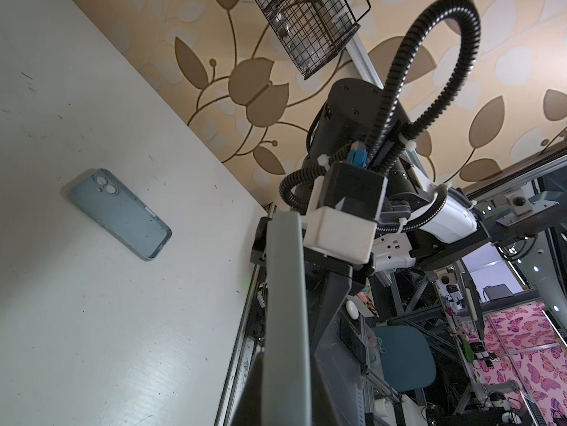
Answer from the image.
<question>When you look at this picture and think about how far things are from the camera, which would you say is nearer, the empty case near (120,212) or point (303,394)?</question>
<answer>point (303,394)</answer>
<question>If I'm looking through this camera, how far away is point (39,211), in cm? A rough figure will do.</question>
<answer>34</answer>
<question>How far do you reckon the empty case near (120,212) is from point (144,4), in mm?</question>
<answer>459</answer>
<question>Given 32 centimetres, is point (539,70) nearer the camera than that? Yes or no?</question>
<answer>no</answer>
